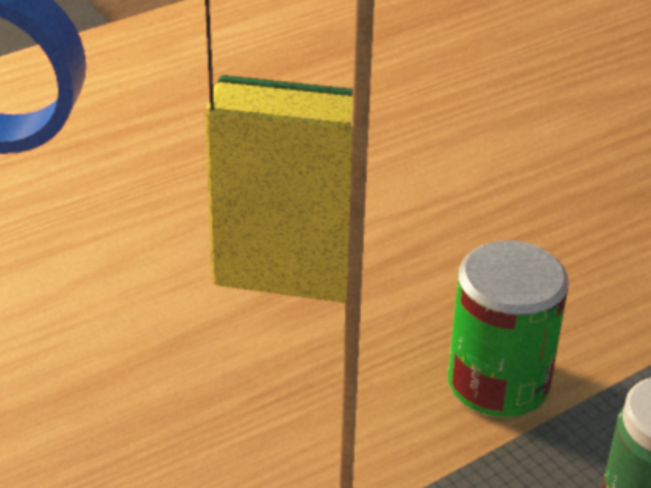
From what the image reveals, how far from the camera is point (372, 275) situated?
111.2 centimetres

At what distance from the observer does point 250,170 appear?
0.667 m

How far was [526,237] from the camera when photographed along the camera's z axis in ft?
3.773

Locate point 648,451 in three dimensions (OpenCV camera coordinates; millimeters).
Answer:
(192, 124, 840)

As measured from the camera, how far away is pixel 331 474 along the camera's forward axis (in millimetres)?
955

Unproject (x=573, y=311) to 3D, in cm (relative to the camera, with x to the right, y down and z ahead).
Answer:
(19.1, 5.2, 108.4)

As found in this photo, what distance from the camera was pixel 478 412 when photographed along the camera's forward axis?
99.6 centimetres

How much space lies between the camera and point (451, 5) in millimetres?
1427

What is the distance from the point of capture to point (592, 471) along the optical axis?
37.80 inches

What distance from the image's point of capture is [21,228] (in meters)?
1.150

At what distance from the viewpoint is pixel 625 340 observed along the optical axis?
1.061 meters
